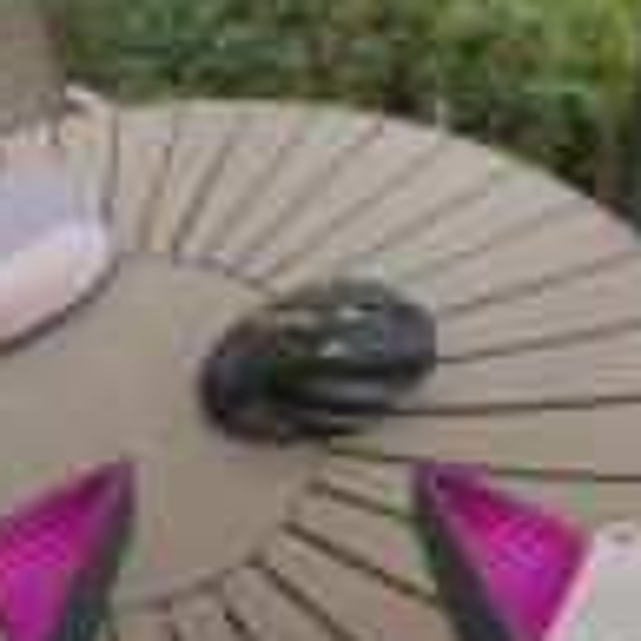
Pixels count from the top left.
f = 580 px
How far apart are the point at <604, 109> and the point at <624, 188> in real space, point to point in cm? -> 64.7 cm
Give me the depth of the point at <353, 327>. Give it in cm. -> 29.7 cm
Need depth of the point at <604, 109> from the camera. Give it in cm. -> 130.7 cm
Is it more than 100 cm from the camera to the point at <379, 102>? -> Yes
